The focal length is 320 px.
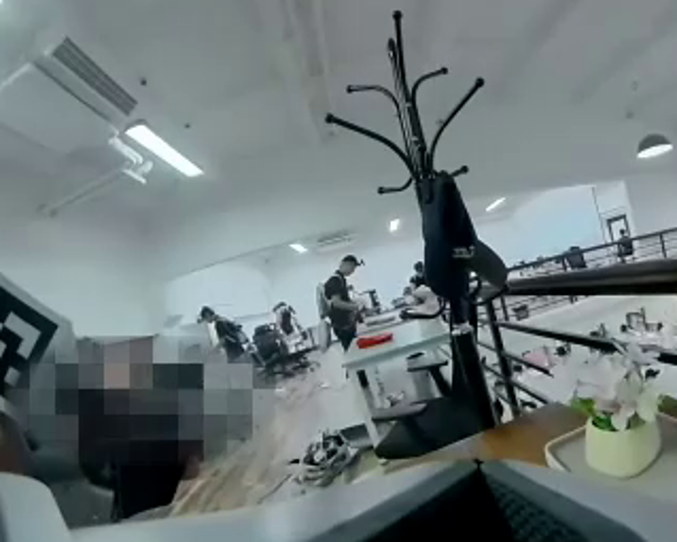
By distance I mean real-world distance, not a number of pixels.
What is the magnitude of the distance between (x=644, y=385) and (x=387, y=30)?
11.695 feet

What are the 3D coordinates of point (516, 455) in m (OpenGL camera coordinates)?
(0.300, -0.343, -0.462)

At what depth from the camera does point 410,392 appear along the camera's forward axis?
3.390 meters

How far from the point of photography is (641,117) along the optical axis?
3236 millimetres

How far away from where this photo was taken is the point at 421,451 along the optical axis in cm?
119.4

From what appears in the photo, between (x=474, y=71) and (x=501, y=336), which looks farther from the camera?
(x=474, y=71)

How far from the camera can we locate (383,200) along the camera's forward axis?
14.892 feet

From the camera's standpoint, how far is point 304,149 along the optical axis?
4.489m

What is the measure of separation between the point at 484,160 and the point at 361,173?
169.2 centimetres

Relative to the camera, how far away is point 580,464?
1.108 ft

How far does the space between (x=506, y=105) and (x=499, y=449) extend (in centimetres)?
453.1

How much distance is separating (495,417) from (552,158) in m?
4.540

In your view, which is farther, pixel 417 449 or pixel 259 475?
pixel 259 475

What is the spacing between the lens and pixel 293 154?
451.6cm

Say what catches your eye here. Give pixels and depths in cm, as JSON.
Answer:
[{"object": "flower", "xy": [620, 402], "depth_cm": 26.1}]

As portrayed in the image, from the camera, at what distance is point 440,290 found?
2.173ft

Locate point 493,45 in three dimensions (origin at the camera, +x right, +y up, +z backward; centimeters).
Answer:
(146.3, 258.1, -295.0)

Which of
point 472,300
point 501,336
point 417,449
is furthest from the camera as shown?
point 501,336
